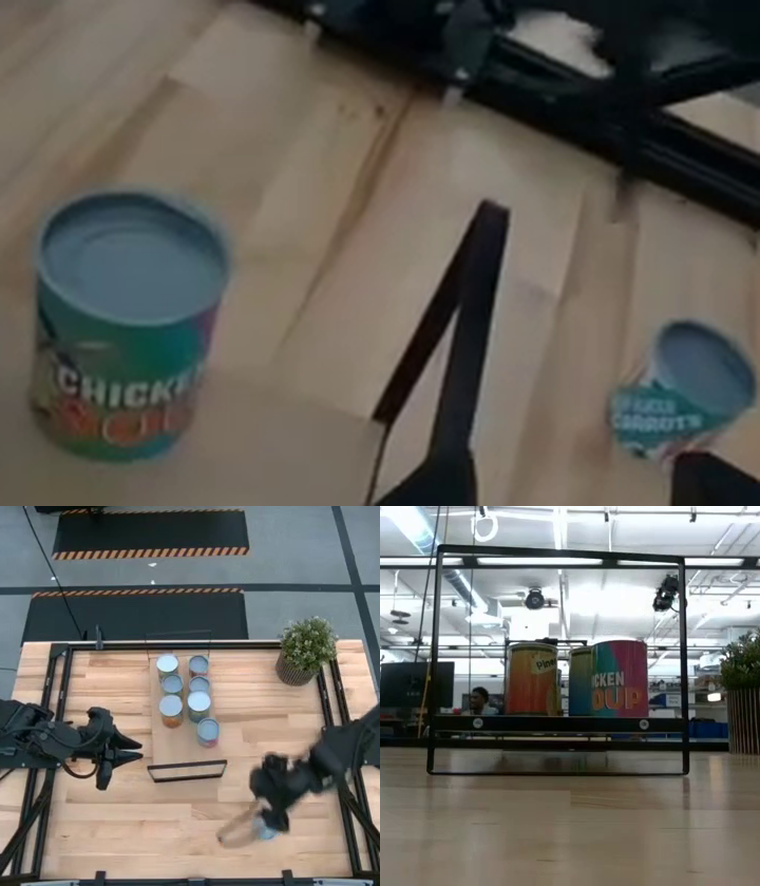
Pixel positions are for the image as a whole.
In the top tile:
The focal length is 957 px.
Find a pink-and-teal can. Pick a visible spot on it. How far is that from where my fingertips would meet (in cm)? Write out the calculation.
Where the fingertips would meet: pixel (593, 505), depth ≈ 11.0 cm
Pink-and-teal can: pixel (128, 322), depth ≈ 30.2 cm
Ahead = object depth - fingertip depth = 30.2 - 11.0 = 19.2 cm
Right of the fingertips ≈ -13.0 cm
Down from the fingertips ≈ -2.4 cm
Straight-line distance = √(ahead² + right² + down²) = √(19.2² + (-13.0)² + (-2.4)²) = 23.3 cm
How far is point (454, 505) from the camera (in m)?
0.089
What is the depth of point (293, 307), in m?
0.509
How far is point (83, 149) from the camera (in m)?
0.527
